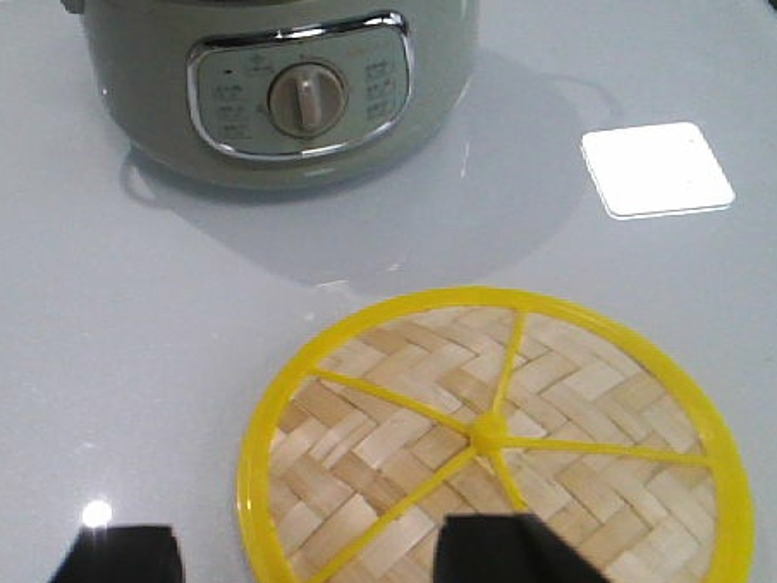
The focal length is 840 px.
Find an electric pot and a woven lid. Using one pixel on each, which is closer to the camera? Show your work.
Electric pot: at (250, 71), depth: about 43.7 cm
Woven lid: at (452, 401), depth: about 38.2 cm
Depths: 38.2 < 43.7
Closer: woven lid
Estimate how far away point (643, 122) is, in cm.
55.1
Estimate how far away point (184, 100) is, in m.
0.46
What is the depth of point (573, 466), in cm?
35.9
